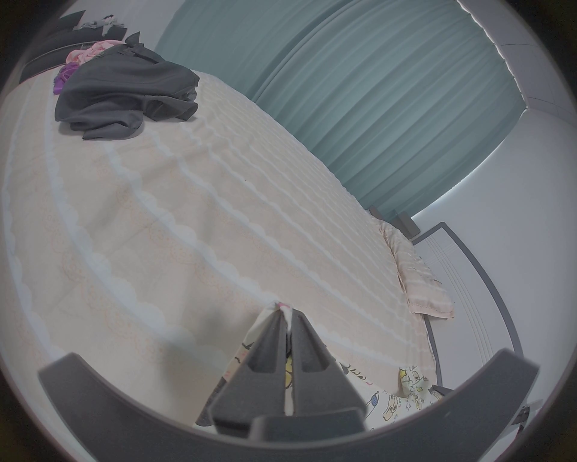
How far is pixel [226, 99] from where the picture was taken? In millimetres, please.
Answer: Looks like 516 mm.
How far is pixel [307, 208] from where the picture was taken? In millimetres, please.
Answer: Looks like 364 mm.
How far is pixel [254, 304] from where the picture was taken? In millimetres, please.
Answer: Looks like 147 mm.
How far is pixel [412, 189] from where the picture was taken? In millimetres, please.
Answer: Looks like 1147 mm.
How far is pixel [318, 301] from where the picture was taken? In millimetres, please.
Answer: Looks like 210 mm.
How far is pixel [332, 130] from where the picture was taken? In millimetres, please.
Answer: Looks like 1034 mm.
